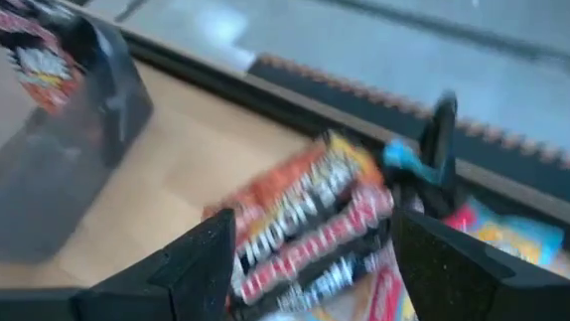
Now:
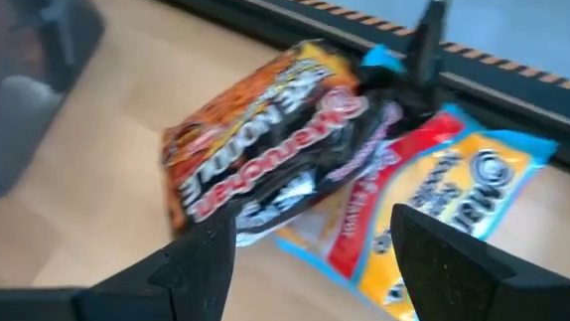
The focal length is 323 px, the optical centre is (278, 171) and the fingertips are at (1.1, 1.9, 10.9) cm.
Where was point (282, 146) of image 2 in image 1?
[319, 233]
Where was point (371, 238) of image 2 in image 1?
out of view
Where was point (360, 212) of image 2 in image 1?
[388, 297]
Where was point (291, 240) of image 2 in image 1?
[324, 320]
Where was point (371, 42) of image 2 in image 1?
[391, 129]
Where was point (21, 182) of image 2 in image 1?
[67, 248]
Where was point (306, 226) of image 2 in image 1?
[339, 308]
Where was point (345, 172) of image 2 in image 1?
[375, 259]
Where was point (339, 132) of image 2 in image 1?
[371, 224]
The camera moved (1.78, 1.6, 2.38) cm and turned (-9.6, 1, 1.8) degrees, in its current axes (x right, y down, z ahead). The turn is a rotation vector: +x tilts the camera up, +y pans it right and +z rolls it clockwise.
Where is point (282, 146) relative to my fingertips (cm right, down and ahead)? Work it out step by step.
In image 1: (319, 233)
Lens distortion: small
Corrected for the turn = (319, 233) rotated by (9.6, -1, -1.8) degrees = (314, 177)
Shift in x = 314 - 282 = 32 px
Pixels from centre = 314 - 278 = 36 px
Depth = (focal length · move right - pixels from centre · move ahead) / shift = (323 · 1.78 - 36 · 2.38) / 32 = (574.94 - 85.68) / 32 = 489.26 / 32 = 15.3 cm
Right of the camera = (x - centre x) · depth / focal length = (282 - 278) · 15.3 / 323 = 0.2 cm
Down from the camera = (y - centre y) · depth / focal length = (146 - 171) · 15.3 / 323 = -1.2 cm
From the fingertips = (right, down, depth) - fingertips = (0.2, -1.2, 15.3) - (1.1, 1.9, 10.9) = (-0.9, -3.1, 4.4) cm
Would the fingertips close on that exact spot? no
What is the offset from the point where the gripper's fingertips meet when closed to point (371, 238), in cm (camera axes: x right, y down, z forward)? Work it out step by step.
In image 1: out of view, so can't triangulate
Depth ≈ 15.8 cm
Right of the camera = (x - centre x) · depth / focal length = (371 - 278) · 15.8 / 323 = 4.5 cm
Down from the camera = (y - centre y) · depth / focal length = (238 - 171) · 15.8 / 323 = 3.3 cm
From the fingertips = (right, down, depth) - fingertips = (4.5, 3.3, 15.8) - (1.1, 1.9, 10.9) = (3.4, 1.4, 4.9) cm
Would the fingertips close on that exact spot? no
